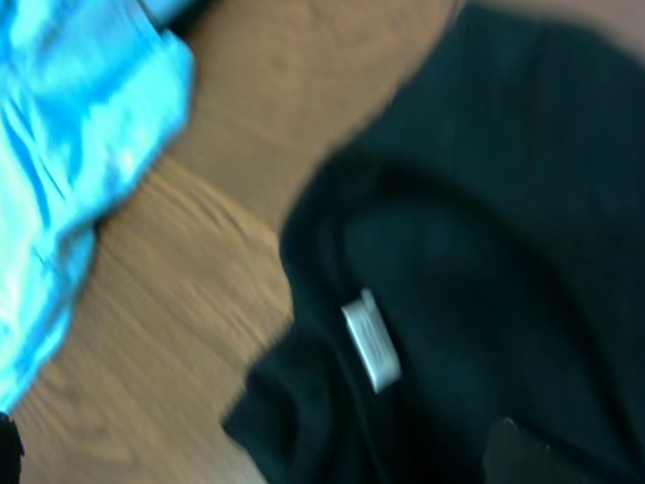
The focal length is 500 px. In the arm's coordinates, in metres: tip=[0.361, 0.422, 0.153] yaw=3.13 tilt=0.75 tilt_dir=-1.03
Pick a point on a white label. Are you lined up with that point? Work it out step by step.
White label: pixel (364, 320)
Going straight down, the gripper lands at: (397, 392)
Offset right in the image ≈ -0.014 m
Offset up in the image ≈ 0.034 m
Image right, in the arm's axes = (cos(yaw), sin(yaw)) = (cos(3.13), sin(3.13)) = (-1.000, 0.012)
Image up, in the arm's axes = (-sin(yaw), cos(yaw)) = (-0.012, -1.000)
Move = offset right × image right + offset up × image up = -0.014 × (-1.000, 0.012) + 0.034 × (-0.012, -1.000) = (0.014, -0.034) m
New position = tip + move = (0.361, 0.422) + (0.014, -0.034) = (0.375, 0.388) m
Distance to move = √(0.014² + (-0.034)²) = 0.037 m
Lined up (within 0.02 m)? 0.037 ≥ 0.02, so no
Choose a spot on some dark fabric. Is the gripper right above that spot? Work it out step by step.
Dark fabric: pixel (527, 208)
Going straight down, the gripper lands at: (397, 392)
Offset right in the image ≈ 0.060 m
Offset up in the image ≈ 0.082 m
Image right, in the arm's axes = (cos(yaw), sin(yaw)) = (cos(3.13), sin(3.13)) = (-1.000, 0.012)
Image up, in the arm's axes = (-sin(yaw), cos(yaw)) = (-0.012, -1.000)
Move = offset right × image right + offset up × image up = 0.060 × (-1.000, 0.012) + 0.082 × (-0.012, -1.000) = (-0.061, -0.081) m
New position = tip + move = (0.361, 0.422) + (-0.061, -0.081) = (0.300, 0.341) m
Distance to move = √((-0.061)² + (-0.081)²) = 0.101 m
Lined up (within 0.02 m)? 0.101 ≥ 0.02, so no
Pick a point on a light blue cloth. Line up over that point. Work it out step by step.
Light blue cloth: pixel (60, 112)
Going straight down, the gripper lands at: (397, 392)
Offset right in the image ≈ -0.219 m
Offset up in the image ≈ 0.182 m
Image right, in the arm's axes = (cos(yaw), sin(yaw)) = (cos(3.13), sin(3.13)) = (-1.000, 0.012)
Image up, in the arm's axes = (-sin(yaw), cos(yaw)) = (-0.012, -1.000)
Move = offset right × image right + offset up × image up = -0.219 × (-1.000, 0.012) + 0.182 × (-0.012, -1.000) = (0.217, -0.185) m
New position = tip + move = (0.361, 0.422) + (0.217, -0.185) = (0.578, 0.237) m
Distance to move = √(0.217² + (-0.185)²) = 0.285 m
Lined up before the move (within 0.02 m)? 0.285 ≥ 0.02, so no
